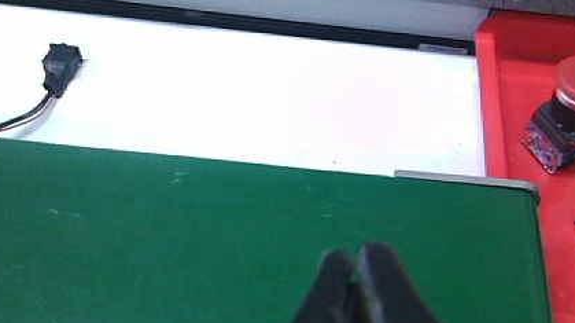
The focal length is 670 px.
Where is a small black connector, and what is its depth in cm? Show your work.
Pixel: (62, 59)
Opposite edges: (45, 88), (71, 46)
Size in the image = sqrt((71 - 45)**2 + (88 - 46)**2) = 49 px
True size ~ 3.6 cm
Depth = focal length * true size / size in the image = 670 * 3.6 / 49 = 49.2 cm
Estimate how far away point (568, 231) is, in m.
0.423
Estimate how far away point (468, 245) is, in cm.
33.7
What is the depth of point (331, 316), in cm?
8.9
